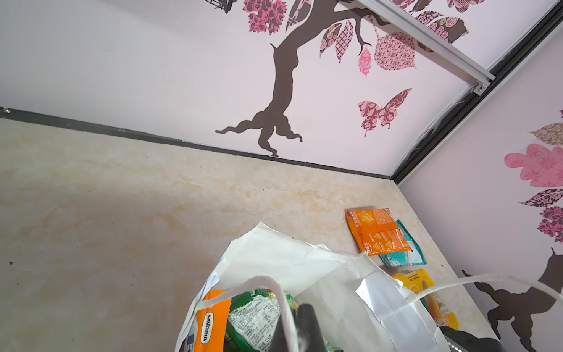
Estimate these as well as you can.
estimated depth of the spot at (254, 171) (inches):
25.6
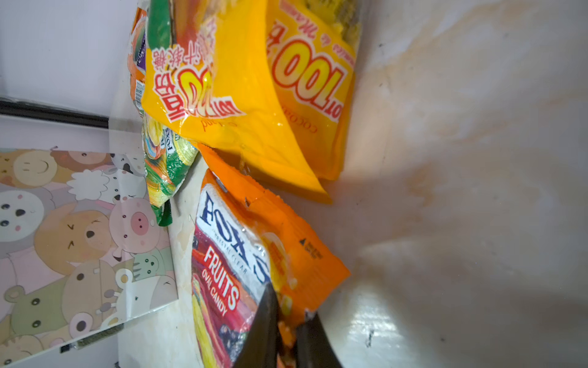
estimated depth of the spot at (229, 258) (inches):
4.2
